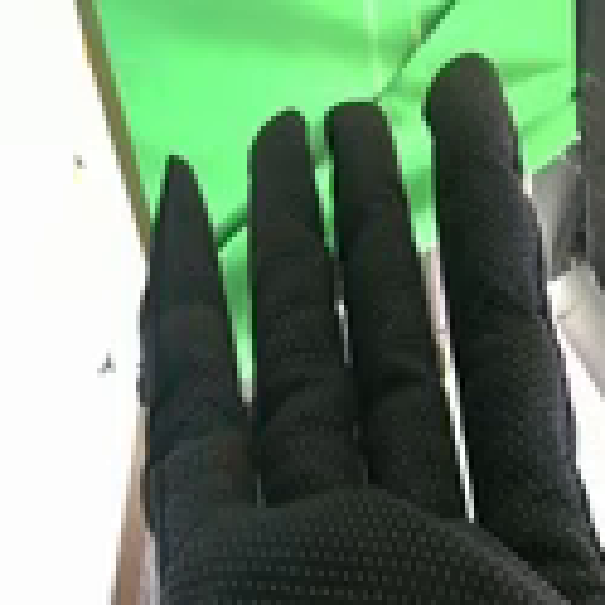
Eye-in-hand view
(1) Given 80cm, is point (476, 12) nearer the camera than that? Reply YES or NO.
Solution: NO
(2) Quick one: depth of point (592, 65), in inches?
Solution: The depth is 81.3in.
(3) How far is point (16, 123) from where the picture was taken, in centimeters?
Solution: Point (16, 123) sits about 32.9cm away.
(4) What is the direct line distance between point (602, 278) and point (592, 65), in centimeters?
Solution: The distance is about 54.3cm.
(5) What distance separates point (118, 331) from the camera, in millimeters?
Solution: Close to 421mm.
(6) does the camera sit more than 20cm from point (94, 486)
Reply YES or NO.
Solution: YES
